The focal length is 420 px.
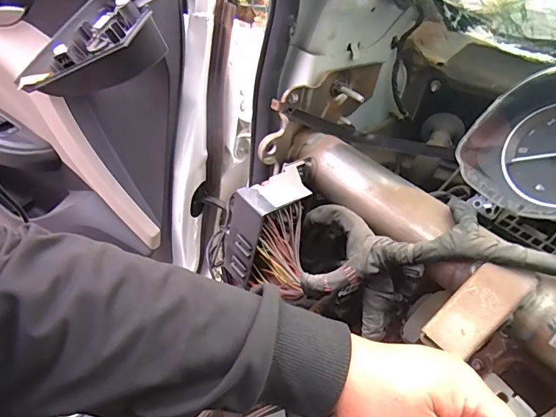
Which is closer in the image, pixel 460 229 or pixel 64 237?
pixel 64 237

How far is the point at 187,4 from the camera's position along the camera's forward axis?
486 mm

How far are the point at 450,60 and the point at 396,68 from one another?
6.5 centimetres

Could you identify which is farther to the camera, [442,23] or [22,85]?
[442,23]

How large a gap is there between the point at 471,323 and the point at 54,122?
0.57 metres

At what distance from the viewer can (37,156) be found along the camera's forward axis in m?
0.67

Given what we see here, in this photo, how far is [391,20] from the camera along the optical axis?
521 mm

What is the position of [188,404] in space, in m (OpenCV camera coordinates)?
(-0.062, 0.135, 0.283)

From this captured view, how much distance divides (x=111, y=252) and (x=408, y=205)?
0.29m

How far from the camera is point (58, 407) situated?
10.72 inches

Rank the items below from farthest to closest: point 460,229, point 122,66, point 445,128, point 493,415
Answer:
point 445,128 → point 122,66 → point 460,229 → point 493,415

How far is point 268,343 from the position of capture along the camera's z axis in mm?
281

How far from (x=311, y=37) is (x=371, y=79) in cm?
11.9

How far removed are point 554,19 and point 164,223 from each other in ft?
1.88

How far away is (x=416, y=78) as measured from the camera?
0.58 m

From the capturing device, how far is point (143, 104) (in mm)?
572

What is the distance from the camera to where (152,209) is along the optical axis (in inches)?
28.01

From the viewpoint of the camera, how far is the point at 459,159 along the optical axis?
0.44 m

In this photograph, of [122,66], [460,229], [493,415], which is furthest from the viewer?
[122,66]

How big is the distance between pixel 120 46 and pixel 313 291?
310mm

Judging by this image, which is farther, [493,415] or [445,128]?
[445,128]

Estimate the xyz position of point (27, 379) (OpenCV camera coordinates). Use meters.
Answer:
(-0.164, 0.112, 0.264)

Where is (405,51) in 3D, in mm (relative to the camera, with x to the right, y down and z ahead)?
(171, -212, 575)
